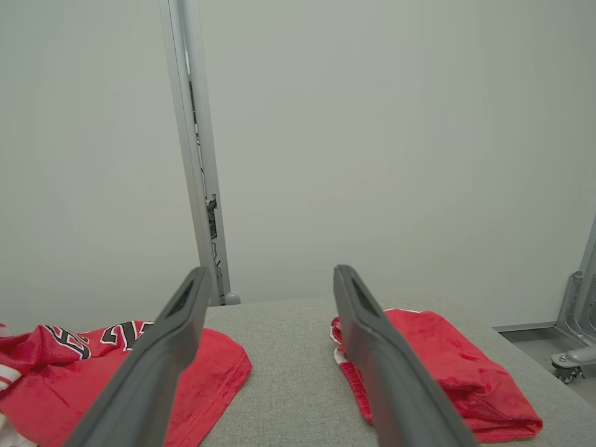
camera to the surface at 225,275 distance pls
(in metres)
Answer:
Roughly 0.765 metres.
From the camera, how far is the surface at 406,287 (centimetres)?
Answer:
The surface at 406,287 sits about 83.9 centimetres away.
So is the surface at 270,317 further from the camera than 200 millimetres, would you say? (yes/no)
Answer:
Yes
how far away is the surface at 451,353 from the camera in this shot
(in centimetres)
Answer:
33.2 centimetres, roughly.
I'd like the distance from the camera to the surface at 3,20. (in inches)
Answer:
About 21.7 inches.
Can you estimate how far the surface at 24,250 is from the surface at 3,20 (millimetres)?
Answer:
Just about 484 millimetres.
